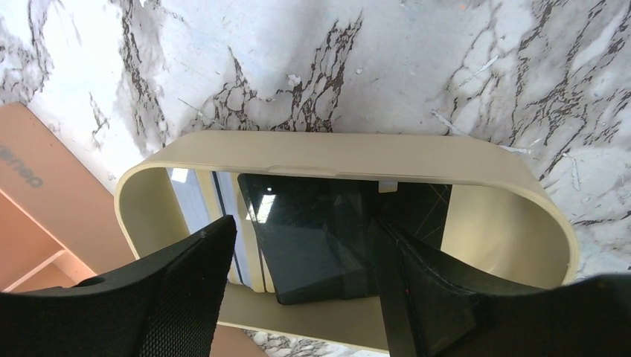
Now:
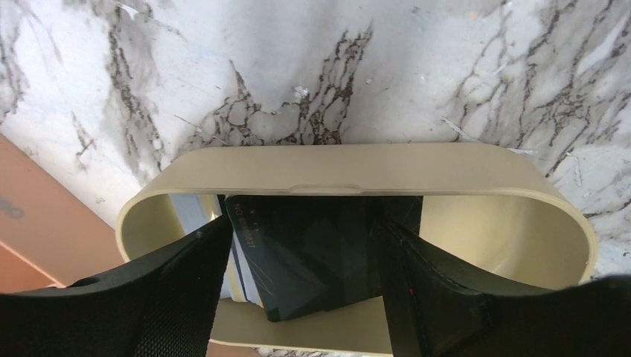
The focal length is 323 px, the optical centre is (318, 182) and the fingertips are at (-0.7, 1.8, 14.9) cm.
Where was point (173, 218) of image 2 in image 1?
[169, 191]
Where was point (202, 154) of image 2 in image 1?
[198, 134]
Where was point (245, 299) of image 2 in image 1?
[241, 282]
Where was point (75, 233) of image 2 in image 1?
[87, 205]
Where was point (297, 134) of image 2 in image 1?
[290, 121]
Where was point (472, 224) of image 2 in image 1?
[463, 222]
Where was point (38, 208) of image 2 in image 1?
[56, 180]
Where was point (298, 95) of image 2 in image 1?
[291, 83]
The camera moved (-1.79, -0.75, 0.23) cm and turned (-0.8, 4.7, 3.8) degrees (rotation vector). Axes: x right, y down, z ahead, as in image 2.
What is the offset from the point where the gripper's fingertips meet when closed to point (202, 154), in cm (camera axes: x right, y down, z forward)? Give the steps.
Same point in image 1: (198, 134)
Lens distortion: small
Corrected for the turn = (198, 134) rotated by (0.8, -4.7, -3.8) degrees = (163, 137)
Disparity in x = 163 - 202 = -39 px
Pixels from centre = 163 - 318 = -155 px
Depth = (focal length * move right - pixels from centre * move ahead) / disparity = (323 * (-1.79) - (-155) * 0.23) / (-39) = (-578.17 - (-35.65)) / (-39) = -542.52 / (-39) = 13.9 cm
Right of the camera = (x - centre x) * depth / focal length = (202 - 318) * 13.9 / 323 = -5.0 cm
Down from the camera = (y - centre y) * depth / focal length = (154 - 182) * 13.9 / 323 = -1.2 cm
From the fingertips = (right, down, depth) - fingertips = (-5.0, -1.2, 13.9) - (-0.7, 1.8, 14.9) = (-4.3, -3.0, -1.0) cm
Between the fingers? no
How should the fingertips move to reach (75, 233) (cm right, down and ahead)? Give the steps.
Same point in image 1: (87, 205)
Lens distortion: small
Corrected for the turn = (87, 205) rotated by (0.8, -4.7, -3.8) degrees = (47, 219)
Disparity in x = 47 - 75 = -28 px
Pixels from centre = 47 - 318 = -271 px
Depth = (focal length * move right - pixels from centre * move ahead) / disparity = (323 * (-1.79) - (-271) * 0.23) / (-28) = (-578.17 - (-62.33)) / (-28) = -515.84 / (-28) = 18.4 cm
Right of the camera ~ -14.0 cm
Down from the camera ~ 2.9 cm
From the fingertips = (right, down, depth) - fingertips = (-14.0, 2.9, 18.4) - (-0.7, 1.8, 14.9) = (-13.3, 1.1, 3.5) cm
Between the fingers? no
